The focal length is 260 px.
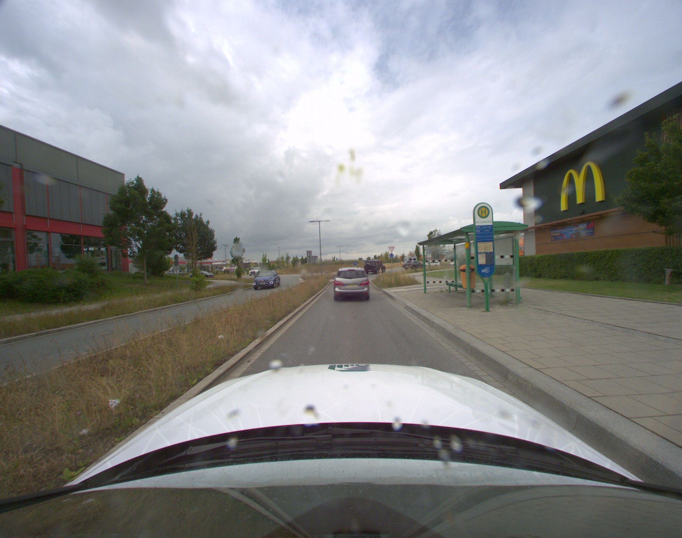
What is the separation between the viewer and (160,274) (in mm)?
29890

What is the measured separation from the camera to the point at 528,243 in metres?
25.1

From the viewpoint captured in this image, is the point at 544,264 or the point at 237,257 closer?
the point at 544,264

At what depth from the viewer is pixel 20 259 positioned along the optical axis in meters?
18.9

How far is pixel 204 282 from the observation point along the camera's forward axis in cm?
1781

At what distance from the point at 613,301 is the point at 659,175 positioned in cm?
503

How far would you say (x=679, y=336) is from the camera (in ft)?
12.9

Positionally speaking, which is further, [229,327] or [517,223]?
[517,223]

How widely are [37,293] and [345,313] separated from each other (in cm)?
1665

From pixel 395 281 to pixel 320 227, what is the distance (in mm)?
16374

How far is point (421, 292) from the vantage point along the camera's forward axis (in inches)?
499

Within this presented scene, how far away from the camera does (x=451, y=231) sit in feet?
26.9

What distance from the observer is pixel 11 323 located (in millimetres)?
7720

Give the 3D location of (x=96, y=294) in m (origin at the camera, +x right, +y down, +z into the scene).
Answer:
(-16.49, 1.80, 16.90)

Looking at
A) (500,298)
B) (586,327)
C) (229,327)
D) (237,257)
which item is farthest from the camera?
(237,257)

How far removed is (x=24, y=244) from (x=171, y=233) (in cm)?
985

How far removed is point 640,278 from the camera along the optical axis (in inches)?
399

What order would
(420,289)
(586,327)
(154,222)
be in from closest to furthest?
(586,327)
(420,289)
(154,222)

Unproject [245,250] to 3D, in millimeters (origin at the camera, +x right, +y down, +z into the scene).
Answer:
(-14893, -2536, 37815)

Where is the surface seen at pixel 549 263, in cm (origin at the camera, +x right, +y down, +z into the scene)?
(1160, -23, 1450)

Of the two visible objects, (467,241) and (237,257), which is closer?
(467,241)

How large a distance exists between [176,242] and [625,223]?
37595 mm

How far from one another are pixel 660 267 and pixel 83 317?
70.2 ft
